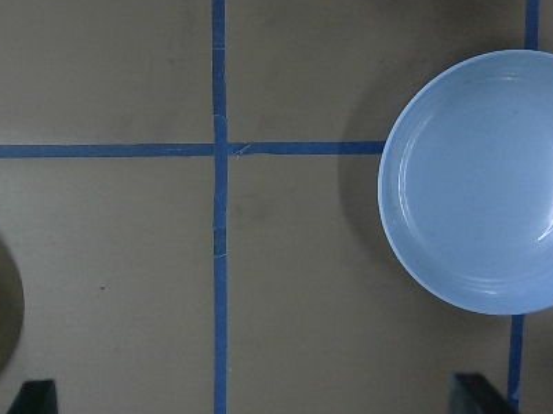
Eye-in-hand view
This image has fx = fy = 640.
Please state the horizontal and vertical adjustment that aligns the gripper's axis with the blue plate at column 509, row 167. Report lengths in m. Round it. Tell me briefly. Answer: Jog 0.23 metres right and 0.01 metres up.
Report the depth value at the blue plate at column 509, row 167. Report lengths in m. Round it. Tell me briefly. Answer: 0.50 metres, roughly.
